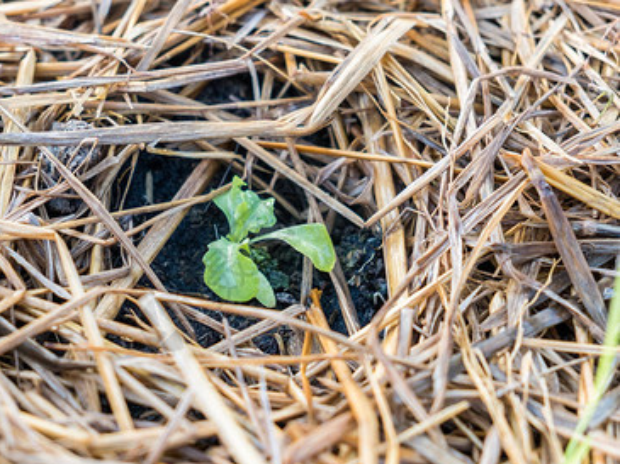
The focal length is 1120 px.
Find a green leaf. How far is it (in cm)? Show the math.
Pixel: (308, 243)
Edge pixels: (259, 237), (335, 254)
Apparent size = √((335 - 259)² + (254 - 237)²) = 78 px
Physical size ≈ 3.5 cm
Distance from the camera = focal length · physical size / apparent size = 1120 · 3.5 / 78 = 50.3 cm
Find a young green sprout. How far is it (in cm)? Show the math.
Pixel: (238, 247)
Edge pixels: (204, 262), (325, 228)
Apparent size = √((325 - 204)² + (262 - 228)²) = 126 px
Physical size ≈ 5.5 cm
Distance from the camera = focal length · physical size / apparent size = 1120 · 5.5 / 126 = 48.9 cm
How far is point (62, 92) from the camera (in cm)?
52.7
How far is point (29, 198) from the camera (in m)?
0.50
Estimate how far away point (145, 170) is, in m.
0.54
